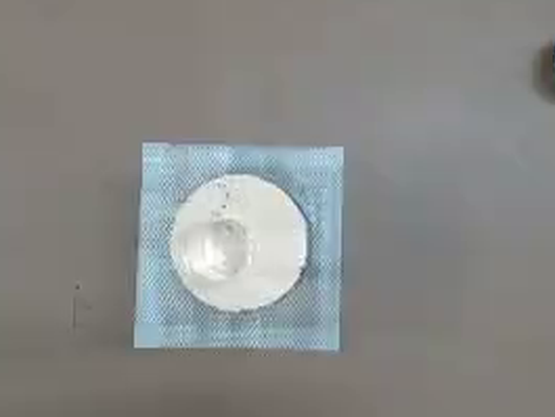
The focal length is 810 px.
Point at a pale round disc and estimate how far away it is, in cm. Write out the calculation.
Position in the image: (239, 231)
Endpoints: (238, 174), (238, 311)
Span in the image = 311 - 174 = 137 px
Actual span ≈ 8.2 cm
Distance = focal length * actual span / span in the image = 810 * 8.2 / 137 = 48.5 cm
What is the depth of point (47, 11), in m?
0.632
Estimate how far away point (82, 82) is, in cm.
63.0
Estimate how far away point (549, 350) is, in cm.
61.0
